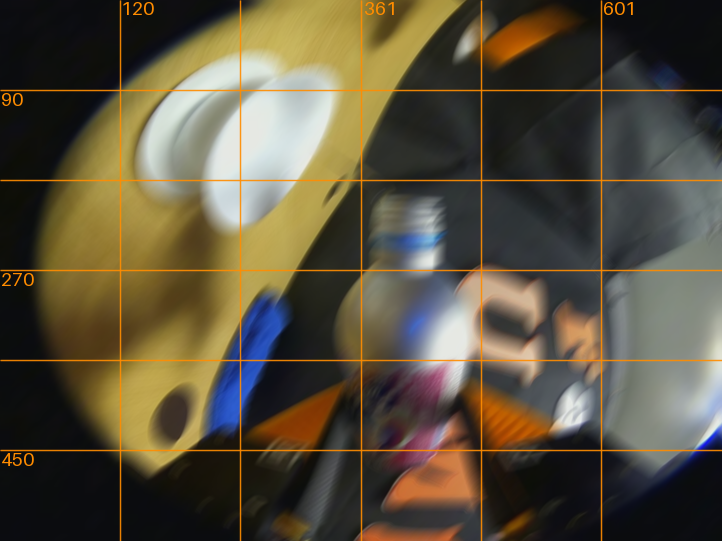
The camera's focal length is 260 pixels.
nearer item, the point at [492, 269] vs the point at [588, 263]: the point at [492, 269]
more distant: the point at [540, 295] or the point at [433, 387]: the point at [540, 295]
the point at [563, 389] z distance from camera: 19 inches
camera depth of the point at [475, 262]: 24 inches
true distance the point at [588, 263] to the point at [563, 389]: 26 inches
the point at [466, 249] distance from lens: 24 inches
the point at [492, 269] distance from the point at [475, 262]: 2 inches
